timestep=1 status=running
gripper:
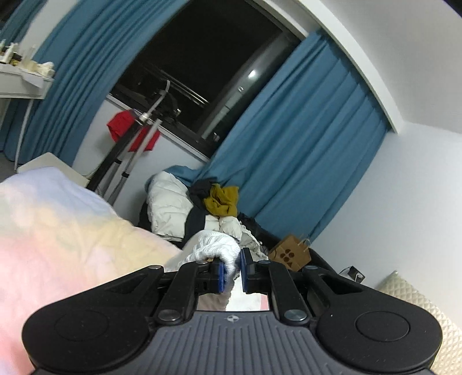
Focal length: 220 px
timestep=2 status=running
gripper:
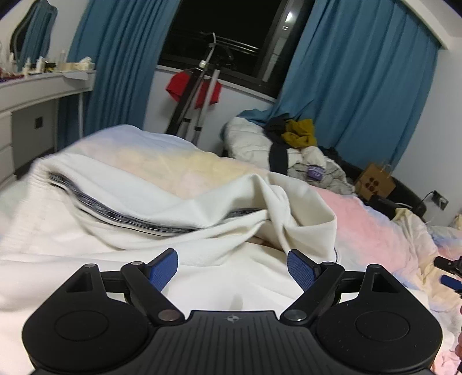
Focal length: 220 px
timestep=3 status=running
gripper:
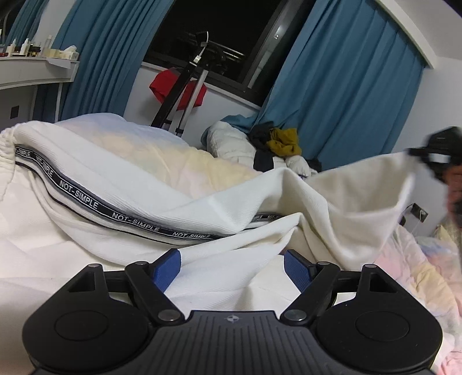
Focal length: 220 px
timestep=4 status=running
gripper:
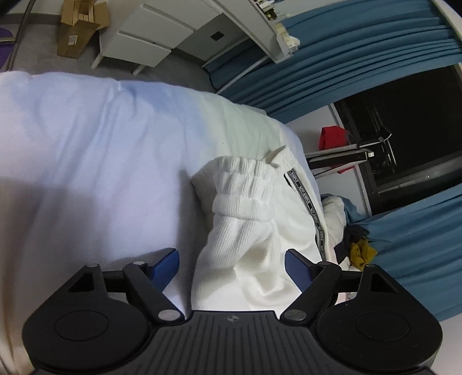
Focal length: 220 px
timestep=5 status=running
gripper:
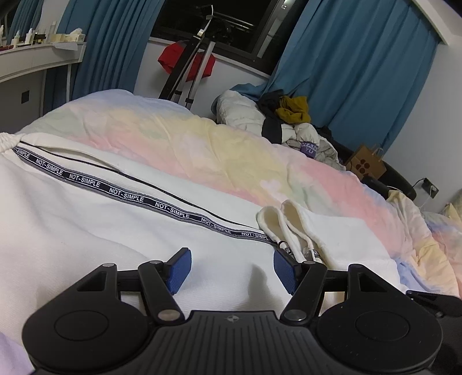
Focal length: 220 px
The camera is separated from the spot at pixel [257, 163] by 0.56 m.
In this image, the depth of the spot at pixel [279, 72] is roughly 1.37 m.
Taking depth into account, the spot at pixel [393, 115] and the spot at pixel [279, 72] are 1.27 m apart.
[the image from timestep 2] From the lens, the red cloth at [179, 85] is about 1.35 m away.
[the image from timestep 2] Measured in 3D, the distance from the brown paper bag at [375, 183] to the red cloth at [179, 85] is 1.75 m.
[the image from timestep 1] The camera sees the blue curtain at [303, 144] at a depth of 1.85 m.
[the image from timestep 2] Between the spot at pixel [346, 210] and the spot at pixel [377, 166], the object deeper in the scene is the spot at pixel [377, 166].
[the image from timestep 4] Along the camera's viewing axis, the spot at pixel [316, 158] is 1.21 m out.
